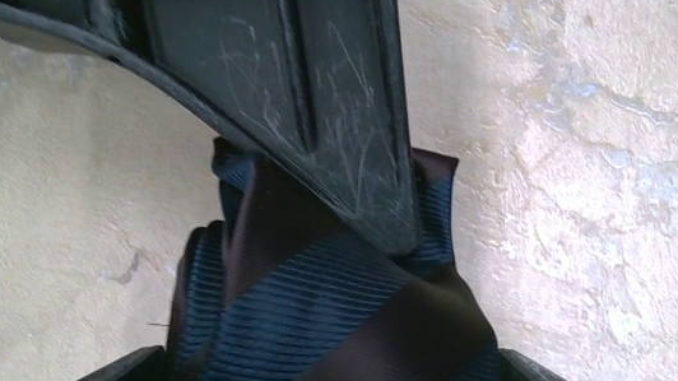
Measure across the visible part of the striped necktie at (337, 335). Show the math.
Physical span ≈ 7.3 cm
Endpoints: (170, 326), (495, 345)
Span in pixels = √((495 − 170)² + (345 − 326)²) = 326 px
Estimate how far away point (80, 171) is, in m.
0.183
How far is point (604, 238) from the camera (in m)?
0.168
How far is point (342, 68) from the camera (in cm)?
12.4
